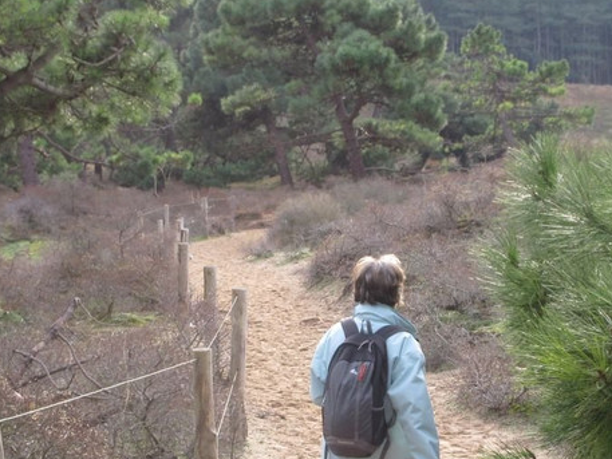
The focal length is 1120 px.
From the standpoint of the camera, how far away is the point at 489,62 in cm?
3157

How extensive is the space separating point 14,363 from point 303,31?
79.4 ft

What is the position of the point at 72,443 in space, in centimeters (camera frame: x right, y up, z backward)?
(-115, -106, -556)

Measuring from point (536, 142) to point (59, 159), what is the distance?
2581 centimetres

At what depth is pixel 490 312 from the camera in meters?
12.0

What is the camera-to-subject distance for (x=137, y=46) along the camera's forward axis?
1176 cm

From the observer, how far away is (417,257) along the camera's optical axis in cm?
1483

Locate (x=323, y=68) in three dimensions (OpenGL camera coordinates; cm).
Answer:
(47, 406, -2881)

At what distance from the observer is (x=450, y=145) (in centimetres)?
3380

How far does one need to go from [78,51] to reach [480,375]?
5409 millimetres

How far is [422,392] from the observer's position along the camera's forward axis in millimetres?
4236

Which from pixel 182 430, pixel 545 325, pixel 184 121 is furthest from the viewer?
pixel 184 121

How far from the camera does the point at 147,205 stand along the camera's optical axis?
101 ft

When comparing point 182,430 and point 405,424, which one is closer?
point 405,424

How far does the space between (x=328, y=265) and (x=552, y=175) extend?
12.7 meters

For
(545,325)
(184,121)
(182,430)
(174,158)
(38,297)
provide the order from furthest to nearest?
(184,121), (174,158), (38,297), (182,430), (545,325)

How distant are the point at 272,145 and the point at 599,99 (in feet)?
79.5

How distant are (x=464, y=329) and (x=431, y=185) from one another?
13.1m

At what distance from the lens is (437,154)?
114 ft

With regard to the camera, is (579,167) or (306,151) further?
(306,151)

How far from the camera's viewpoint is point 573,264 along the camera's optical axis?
12.1 feet

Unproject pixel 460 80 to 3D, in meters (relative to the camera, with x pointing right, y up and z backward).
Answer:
(4.53, 4.34, -32.95)
